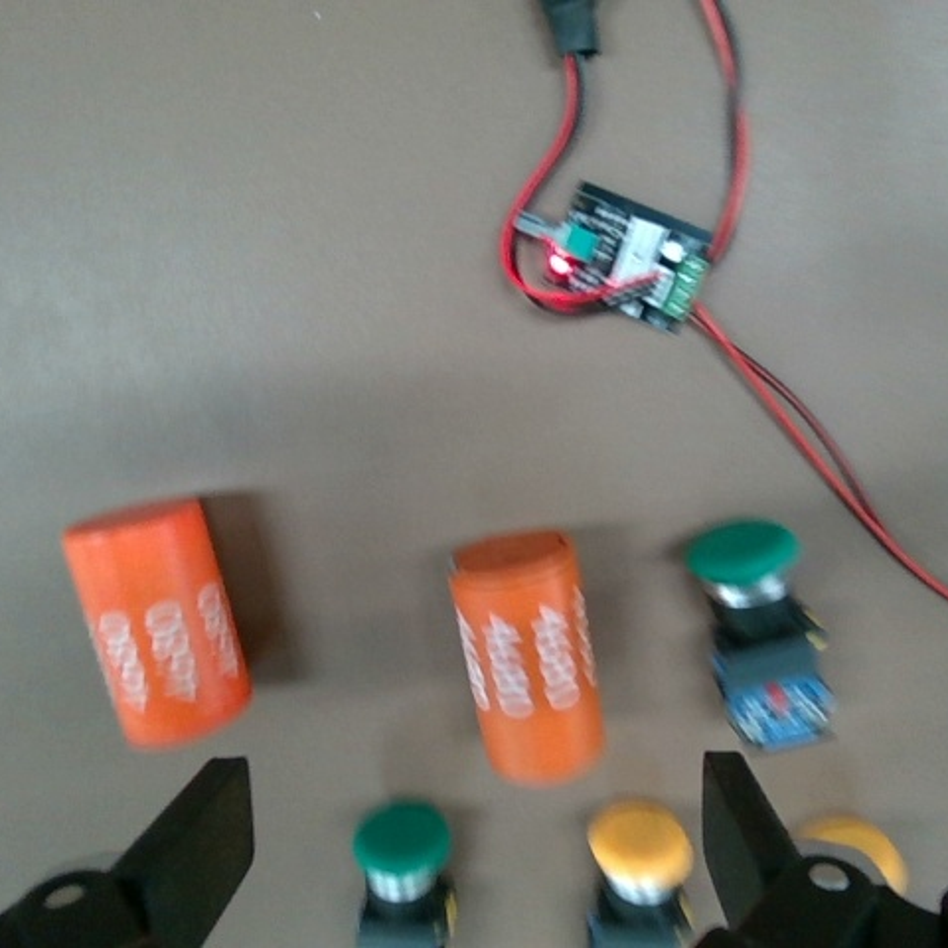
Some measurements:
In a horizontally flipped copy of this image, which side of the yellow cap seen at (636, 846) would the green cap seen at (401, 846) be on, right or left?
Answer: right
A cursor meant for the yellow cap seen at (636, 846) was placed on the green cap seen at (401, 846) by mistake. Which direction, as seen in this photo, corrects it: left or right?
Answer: right
